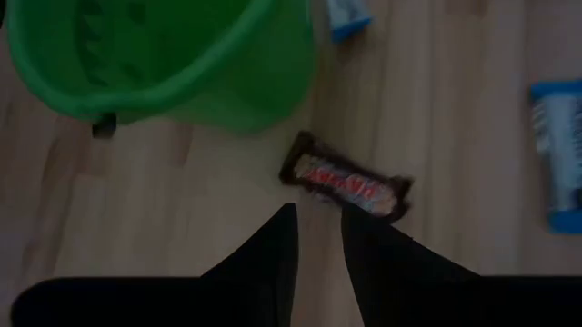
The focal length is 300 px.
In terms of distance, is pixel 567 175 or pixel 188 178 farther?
pixel 188 178

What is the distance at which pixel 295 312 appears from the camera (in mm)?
215

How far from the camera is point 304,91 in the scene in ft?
0.77

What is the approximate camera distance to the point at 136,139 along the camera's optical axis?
0.942 feet

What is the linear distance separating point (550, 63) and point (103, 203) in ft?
1.25

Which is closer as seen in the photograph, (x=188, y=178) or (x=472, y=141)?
(x=472, y=141)

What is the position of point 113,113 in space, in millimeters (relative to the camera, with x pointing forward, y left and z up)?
(119, 73, 21)

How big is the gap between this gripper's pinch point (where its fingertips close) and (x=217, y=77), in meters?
0.07

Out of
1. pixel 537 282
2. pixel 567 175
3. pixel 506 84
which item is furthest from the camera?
pixel 506 84

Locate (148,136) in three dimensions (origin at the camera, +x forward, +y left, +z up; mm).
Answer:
(283, 139, 28)

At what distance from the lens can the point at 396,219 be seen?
0.20 metres

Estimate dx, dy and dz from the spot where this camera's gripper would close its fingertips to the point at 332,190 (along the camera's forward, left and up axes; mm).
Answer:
(108, -18, 0)

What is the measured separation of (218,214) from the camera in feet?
0.81

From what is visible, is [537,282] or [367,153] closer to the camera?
[537,282]

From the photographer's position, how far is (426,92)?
0.21 metres

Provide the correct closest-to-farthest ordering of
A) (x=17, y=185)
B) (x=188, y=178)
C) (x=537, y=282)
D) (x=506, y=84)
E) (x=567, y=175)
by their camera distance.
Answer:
(x=537, y=282) → (x=567, y=175) → (x=506, y=84) → (x=188, y=178) → (x=17, y=185)

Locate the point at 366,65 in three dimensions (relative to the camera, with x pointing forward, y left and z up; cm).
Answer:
(22.8, -5.7, 7.7)

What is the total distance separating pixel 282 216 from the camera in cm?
9.1

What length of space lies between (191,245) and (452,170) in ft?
0.69

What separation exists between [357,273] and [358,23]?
0.636 ft

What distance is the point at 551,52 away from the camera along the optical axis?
0.19 m

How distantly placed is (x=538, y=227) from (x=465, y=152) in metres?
0.06

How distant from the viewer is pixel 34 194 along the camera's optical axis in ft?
1.05

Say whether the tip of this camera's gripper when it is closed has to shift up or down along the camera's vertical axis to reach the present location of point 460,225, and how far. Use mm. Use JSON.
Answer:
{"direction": "down", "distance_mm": 21}

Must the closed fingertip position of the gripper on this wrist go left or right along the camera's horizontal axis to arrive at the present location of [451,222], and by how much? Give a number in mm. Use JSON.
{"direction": "right", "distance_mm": 94}

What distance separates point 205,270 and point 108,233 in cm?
11.2
